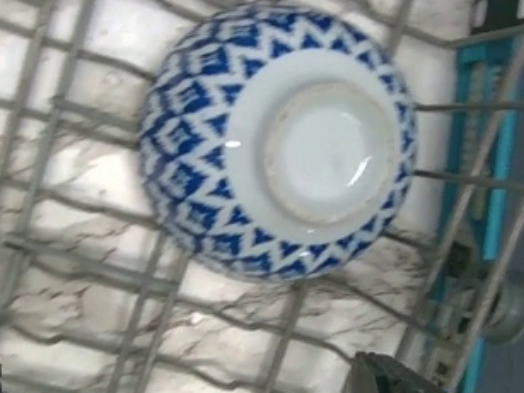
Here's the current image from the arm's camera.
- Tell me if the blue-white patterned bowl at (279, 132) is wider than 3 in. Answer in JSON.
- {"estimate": true}
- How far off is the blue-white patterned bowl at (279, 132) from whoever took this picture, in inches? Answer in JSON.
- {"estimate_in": 9.0}
